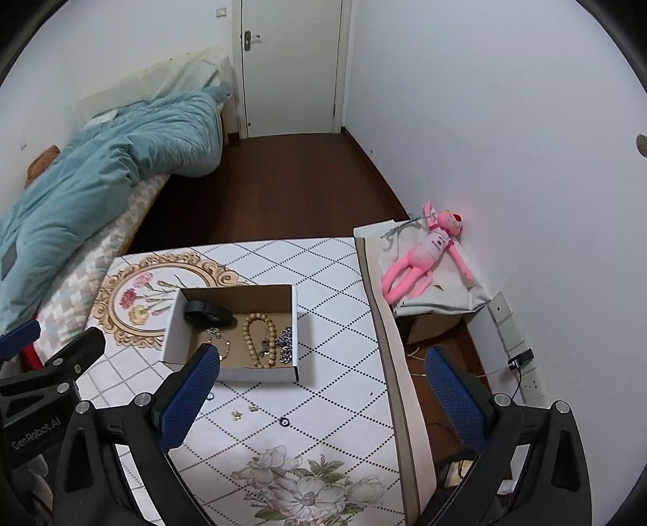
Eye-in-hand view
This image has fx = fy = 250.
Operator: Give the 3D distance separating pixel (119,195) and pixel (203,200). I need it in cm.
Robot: 86.5
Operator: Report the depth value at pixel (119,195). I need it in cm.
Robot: 50.8
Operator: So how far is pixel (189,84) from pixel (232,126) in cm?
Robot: 60.7
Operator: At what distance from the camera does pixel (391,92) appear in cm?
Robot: 105.6
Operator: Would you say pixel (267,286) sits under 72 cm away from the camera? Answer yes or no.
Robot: Yes
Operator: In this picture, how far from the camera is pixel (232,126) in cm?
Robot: 185.9
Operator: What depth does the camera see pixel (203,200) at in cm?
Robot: 133.4
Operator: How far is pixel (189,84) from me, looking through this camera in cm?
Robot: 132.1
